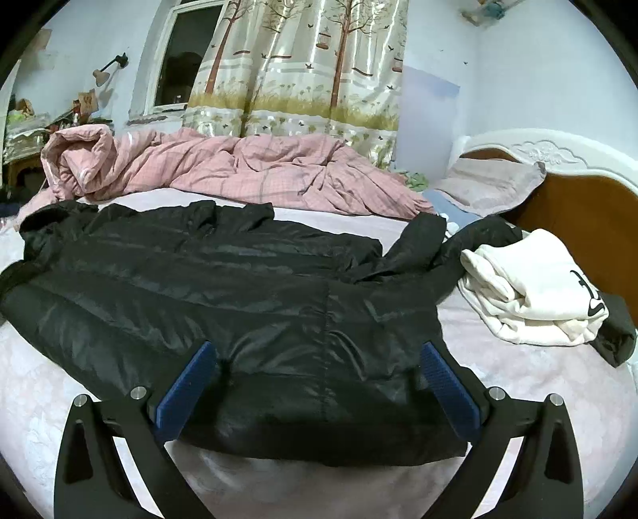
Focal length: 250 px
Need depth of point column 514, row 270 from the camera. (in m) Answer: ~0.278 meters.
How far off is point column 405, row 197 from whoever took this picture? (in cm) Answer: ~61.8 centimeters.
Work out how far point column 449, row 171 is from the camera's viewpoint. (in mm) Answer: ~1075 millimeters.
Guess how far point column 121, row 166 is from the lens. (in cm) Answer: ~50.5 centimeters.
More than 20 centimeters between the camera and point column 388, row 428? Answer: No.
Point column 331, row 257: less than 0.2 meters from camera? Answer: No.
